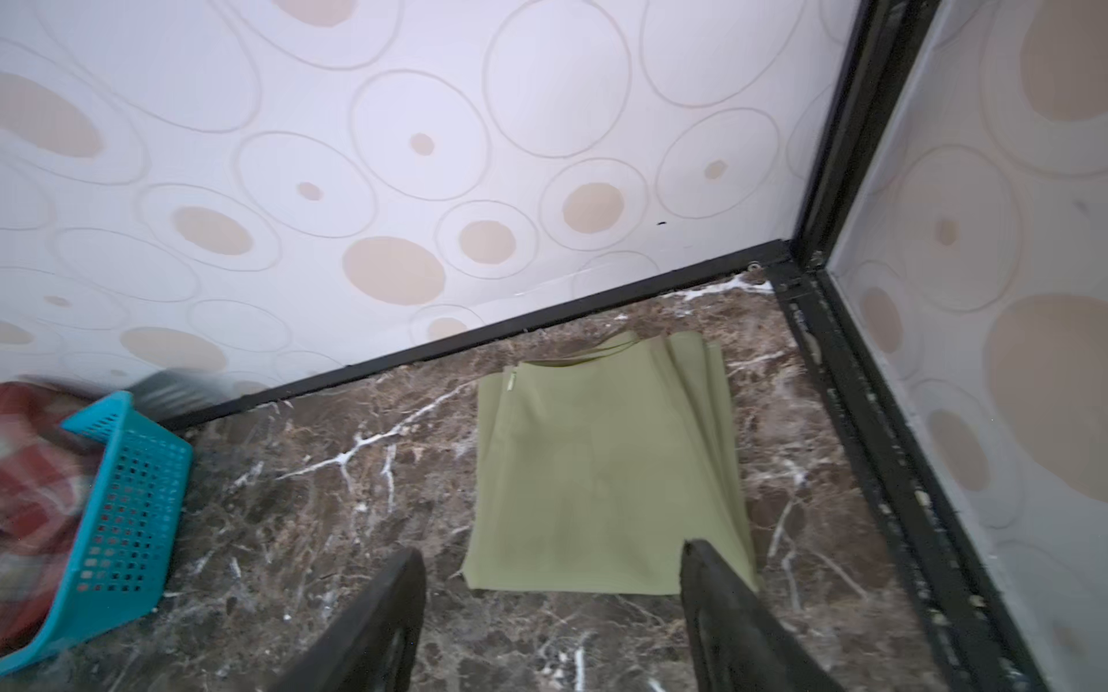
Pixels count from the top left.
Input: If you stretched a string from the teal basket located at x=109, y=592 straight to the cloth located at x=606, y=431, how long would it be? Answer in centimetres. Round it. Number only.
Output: 54
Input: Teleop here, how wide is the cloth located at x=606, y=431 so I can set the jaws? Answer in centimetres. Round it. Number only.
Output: 23
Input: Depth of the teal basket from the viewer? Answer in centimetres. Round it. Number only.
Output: 40
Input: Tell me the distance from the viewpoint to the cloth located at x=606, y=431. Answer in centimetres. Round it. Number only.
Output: 34
